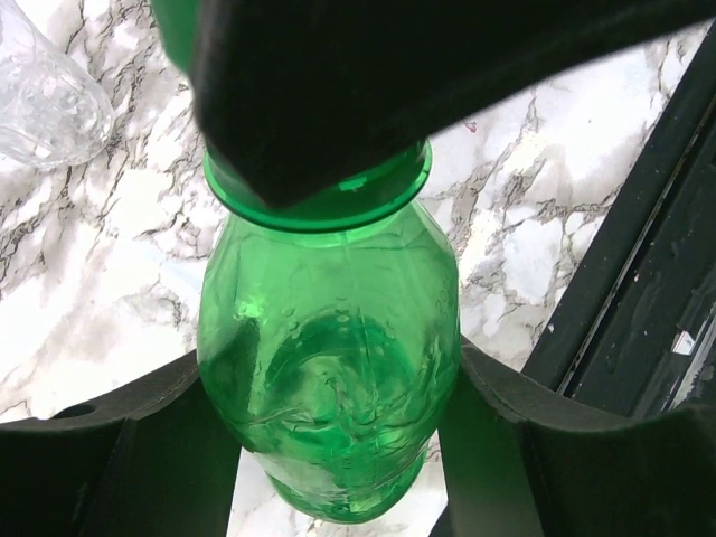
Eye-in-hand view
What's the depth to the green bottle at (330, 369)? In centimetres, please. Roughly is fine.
8 cm
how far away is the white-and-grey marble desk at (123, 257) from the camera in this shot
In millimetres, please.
260 mm
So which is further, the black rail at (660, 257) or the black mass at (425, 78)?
the black rail
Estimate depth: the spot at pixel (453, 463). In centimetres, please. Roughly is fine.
11 cm
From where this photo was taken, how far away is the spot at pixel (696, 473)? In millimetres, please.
35 mm
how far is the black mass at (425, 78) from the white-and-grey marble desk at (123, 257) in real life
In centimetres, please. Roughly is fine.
27 cm
